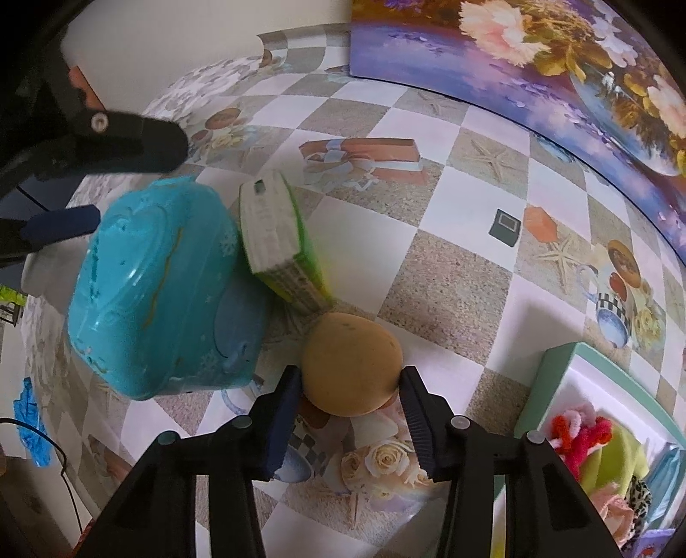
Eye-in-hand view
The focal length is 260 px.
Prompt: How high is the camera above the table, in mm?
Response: Approx. 139 millimeters.

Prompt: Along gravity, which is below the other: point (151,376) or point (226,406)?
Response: Point (226,406).

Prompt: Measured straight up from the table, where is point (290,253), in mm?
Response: Approx. 62 millimeters.

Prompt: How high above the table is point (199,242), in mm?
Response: Approx. 81 millimeters.

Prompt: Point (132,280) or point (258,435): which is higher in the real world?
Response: Point (132,280).

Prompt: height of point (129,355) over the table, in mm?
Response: Approx. 86 millimeters.

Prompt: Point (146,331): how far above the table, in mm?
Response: Approx. 85 millimeters.

